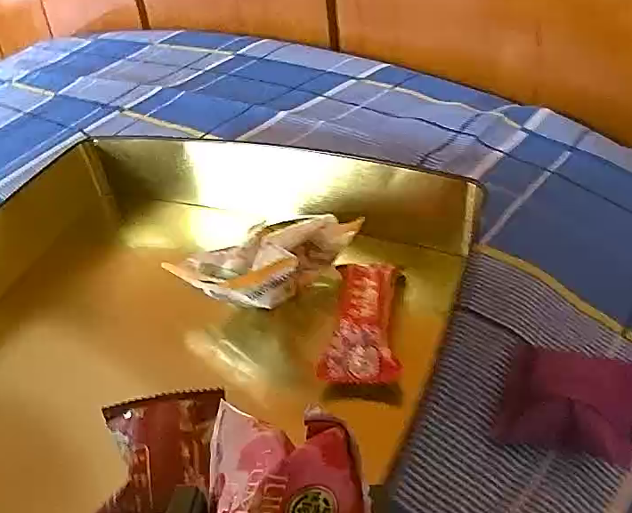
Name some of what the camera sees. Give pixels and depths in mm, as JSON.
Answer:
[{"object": "crumpled pale wrapper", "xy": [264, 263], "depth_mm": 249}, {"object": "purple packet", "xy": [567, 405], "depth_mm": 196}, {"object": "dark red packet", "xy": [158, 454], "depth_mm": 187}, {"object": "red bar", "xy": [362, 325], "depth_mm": 243}, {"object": "pink snack packet", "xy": [291, 508], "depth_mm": 93}]

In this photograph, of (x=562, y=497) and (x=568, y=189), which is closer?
(x=562, y=497)

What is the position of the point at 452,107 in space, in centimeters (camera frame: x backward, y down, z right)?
(-44.8, -13.0, 11.6)

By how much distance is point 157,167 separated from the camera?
1.174ft

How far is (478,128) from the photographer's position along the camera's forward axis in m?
0.41

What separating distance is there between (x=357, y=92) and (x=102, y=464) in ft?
1.26

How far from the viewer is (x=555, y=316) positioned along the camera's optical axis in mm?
267

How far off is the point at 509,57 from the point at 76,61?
1.934ft

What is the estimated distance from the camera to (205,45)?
652 millimetres

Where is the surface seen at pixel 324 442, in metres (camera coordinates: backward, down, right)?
(-0.105, 0.037, 0.002)

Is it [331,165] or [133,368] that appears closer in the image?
[133,368]

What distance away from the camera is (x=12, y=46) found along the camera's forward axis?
47.54 inches

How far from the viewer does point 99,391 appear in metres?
0.25

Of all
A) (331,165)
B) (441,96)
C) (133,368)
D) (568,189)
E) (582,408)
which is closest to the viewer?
(582,408)

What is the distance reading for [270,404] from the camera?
24.0cm

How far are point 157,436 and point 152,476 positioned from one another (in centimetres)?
1.7

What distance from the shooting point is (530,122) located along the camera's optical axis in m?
0.42

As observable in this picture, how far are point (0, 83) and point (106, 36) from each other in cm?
18.6
